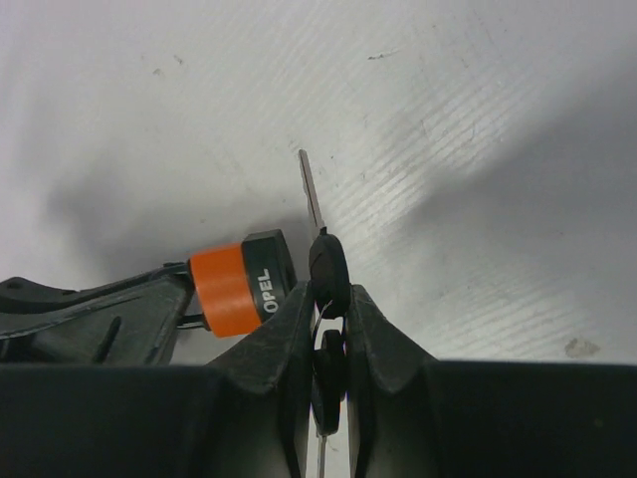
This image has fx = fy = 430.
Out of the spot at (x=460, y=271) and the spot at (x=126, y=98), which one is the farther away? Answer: Farther: the spot at (x=126, y=98)
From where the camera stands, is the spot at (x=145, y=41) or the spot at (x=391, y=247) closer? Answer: The spot at (x=391, y=247) is the nearer one.
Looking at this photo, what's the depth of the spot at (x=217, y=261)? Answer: I'd estimate 19.8 centimetres.
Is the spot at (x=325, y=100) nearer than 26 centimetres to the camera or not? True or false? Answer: True.
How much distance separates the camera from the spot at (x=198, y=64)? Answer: Its depth is about 21.0 centimetres.
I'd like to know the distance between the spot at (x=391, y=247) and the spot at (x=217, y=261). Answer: 7.8 centimetres or so.
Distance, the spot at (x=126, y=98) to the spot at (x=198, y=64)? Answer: ~5.6 centimetres
